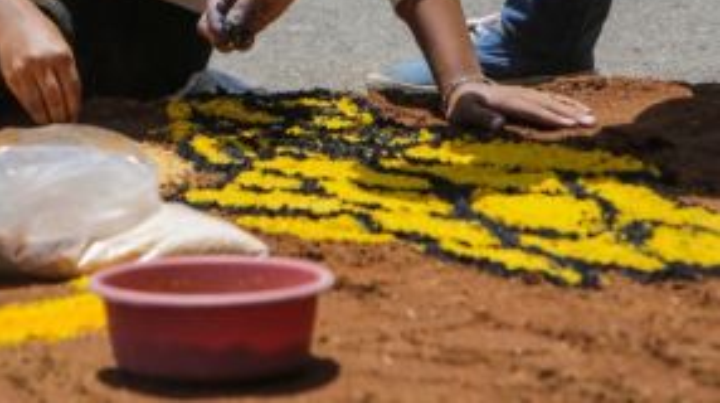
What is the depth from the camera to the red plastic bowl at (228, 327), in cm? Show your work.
Opposite edges: (91, 286), (333, 286)
True size across the line of sight ≈ 27.9 cm
Size in pixels = 333 − 91 = 242 px
Focal length ≈ 5540 px
Distance = focal length × true size ÷ size in pixels = 5540 × 27.9 ÷ 242 = 638.7 cm
